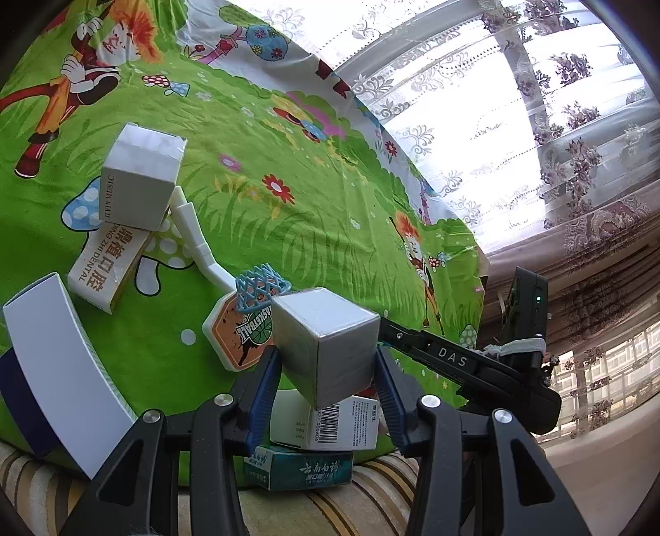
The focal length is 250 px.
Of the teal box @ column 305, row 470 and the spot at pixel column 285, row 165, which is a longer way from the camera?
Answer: The spot at pixel column 285, row 165 is further.
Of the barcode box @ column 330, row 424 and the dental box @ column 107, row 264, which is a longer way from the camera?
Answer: The barcode box is further.
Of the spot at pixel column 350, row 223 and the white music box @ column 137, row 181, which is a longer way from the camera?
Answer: The spot at pixel column 350, row 223 is further.
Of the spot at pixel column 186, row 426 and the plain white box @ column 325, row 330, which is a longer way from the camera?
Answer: The plain white box @ column 325, row 330 is further.
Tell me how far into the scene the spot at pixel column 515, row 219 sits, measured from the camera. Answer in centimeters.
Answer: 82 centimeters or so.
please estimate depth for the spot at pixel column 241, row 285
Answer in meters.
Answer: 0.13 meters, roughly.
